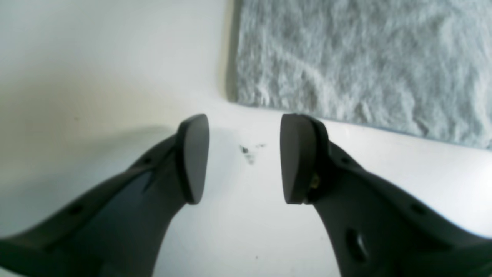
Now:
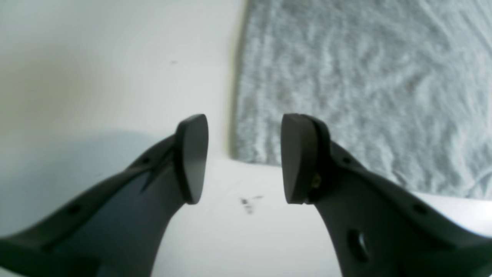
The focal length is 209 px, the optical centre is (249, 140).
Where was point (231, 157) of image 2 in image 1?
[230, 100]
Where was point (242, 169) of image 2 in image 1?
[244, 113]
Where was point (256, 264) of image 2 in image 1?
[263, 216]
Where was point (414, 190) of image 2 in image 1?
[436, 139]
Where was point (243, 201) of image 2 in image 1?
[245, 150]
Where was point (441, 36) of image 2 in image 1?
out of view
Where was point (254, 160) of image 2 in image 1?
[256, 102]
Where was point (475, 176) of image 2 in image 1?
out of view
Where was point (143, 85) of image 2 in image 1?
[127, 16]
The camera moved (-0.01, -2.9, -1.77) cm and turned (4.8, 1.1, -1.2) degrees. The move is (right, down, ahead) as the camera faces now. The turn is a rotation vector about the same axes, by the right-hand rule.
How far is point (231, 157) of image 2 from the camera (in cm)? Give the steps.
In image 1: (230, 100)
Lens distortion: small
Corrected for the turn = (230, 100) rotated by (-4.8, -1.1, 1.2) degrees = (227, 117)
Disparity in y = 117 - 157 = -40 px
Pixels from centre = 117 - 140 = -23 px
Depth = (focal length * move down - pixels from centre * move ahead) / disparity = (209 * (-2.9) - (-23) * (-1.77)) / (-40) = (-606.1 - 40.71) / (-40) = -646.81 / (-40) = 16.2 cm
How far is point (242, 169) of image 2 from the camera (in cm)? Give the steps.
In image 1: (244, 113)
Lens distortion: small
Corrected for the turn = (244, 113) rotated by (-4.8, -1.1, 1.2) degrees = (240, 131)
Disparity in y = 131 - 169 = -38 px
Pixels from centre = 131 - 140 = -9 px
Depth = (focal length * move down - pixels from centre * move ahead) / disparity = (209 * (-2.9) - (-9) * (-1.77)) / (-38) = (-606.1 - 15.93) / (-38) = -622.03 / (-38) = 16.4 cm
